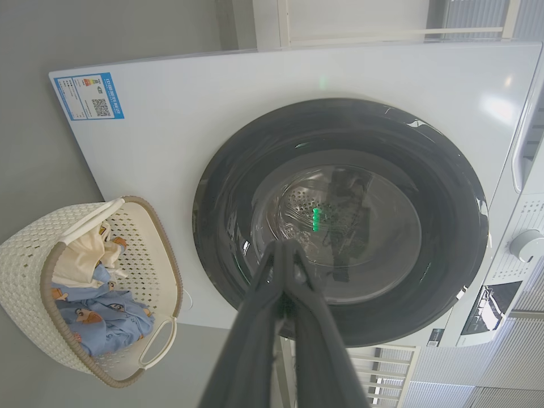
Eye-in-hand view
Question: quick q: pixel x=27, y=60 under 27cm from the cam?
Answer: no

Question: Does pixel x=438, y=99 or pixel x=416, y=254 sit farther from the camera?
Answer: My answer is pixel x=416, y=254.

Question: what's the real distance pixel x=416, y=254 to pixel x=113, y=89
Use centimeters. A rough figure will do.
Answer: It's about 54cm.

Question: Please give distance of pixel x=408, y=122 from pixel x=82, y=120. Use centimeters. A rough figure will do.
Answer: roughly 49cm

Question: How far from the camera would you say pixel x=113, y=89 is? Use centimeters. A rough figure will do.
Answer: Roughly 42cm.

Question: I'm checking: pixel x=408, y=122 further than 70cm from the camera?
Answer: no

